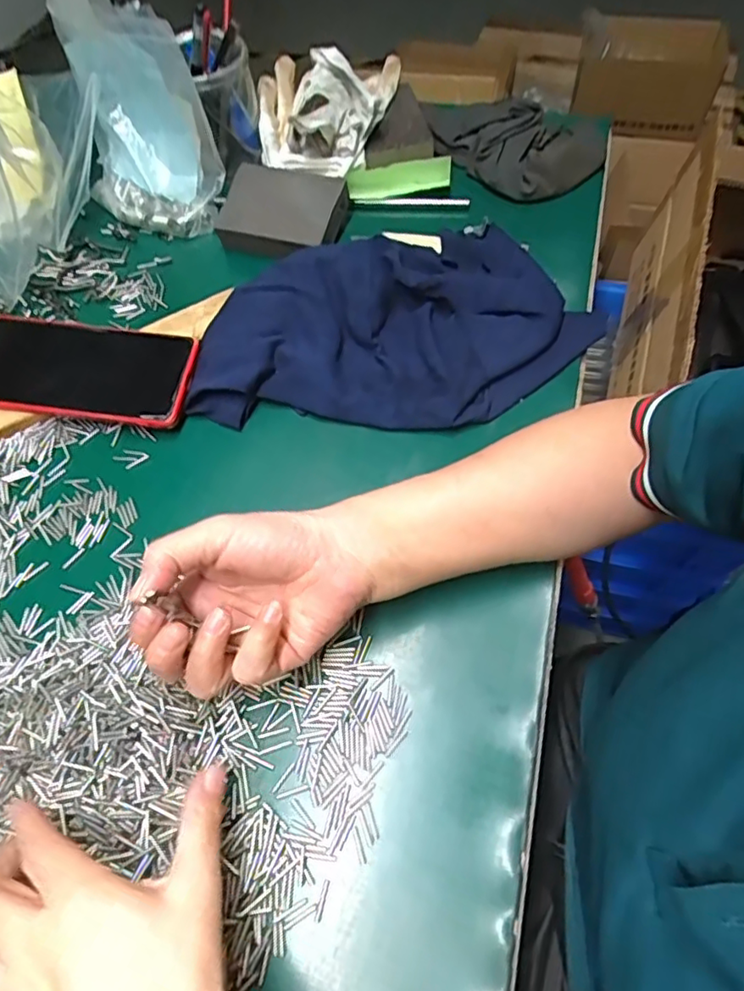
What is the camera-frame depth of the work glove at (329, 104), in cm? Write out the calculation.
Opposite edges: (258, 89), (397, 89)
True size parallel to the image plane: about 12.9 cm
Apparent size = 397 - 258 = 139 px
Focal length: about 590 px
Distance from the camera = focal length * true size / apparent size = 590 * 12.9 / 139 = 54.8 cm
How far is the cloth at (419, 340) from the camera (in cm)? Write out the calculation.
Opposite edges: (199, 348), (603, 318)
True size parallel to the image plane: about 30.8 cm
Apparent size = sqrt((603 - 199)^2 + (348 - 318)^2) = 405 px
Distance from the camera = focal length * true size / apparent size = 590 * 30.8 / 405 = 44.9 cm
